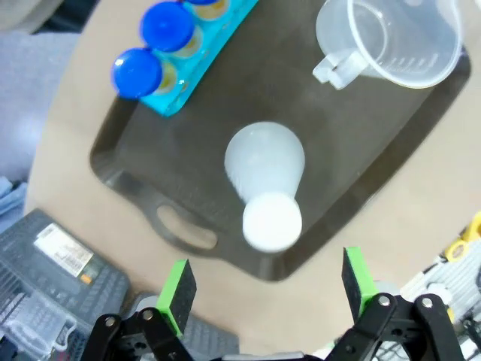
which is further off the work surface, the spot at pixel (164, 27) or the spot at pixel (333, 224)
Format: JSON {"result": "spot at pixel (164, 27)"}
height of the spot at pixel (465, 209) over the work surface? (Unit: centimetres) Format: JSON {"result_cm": 0.0}
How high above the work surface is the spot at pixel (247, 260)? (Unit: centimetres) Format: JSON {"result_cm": 1.6}
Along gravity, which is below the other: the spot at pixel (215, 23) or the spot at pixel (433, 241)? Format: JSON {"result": "spot at pixel (433, 241)"}
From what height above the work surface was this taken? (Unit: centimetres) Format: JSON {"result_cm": 28.8}
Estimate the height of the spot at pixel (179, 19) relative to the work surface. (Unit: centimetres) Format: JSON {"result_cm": 11.9}
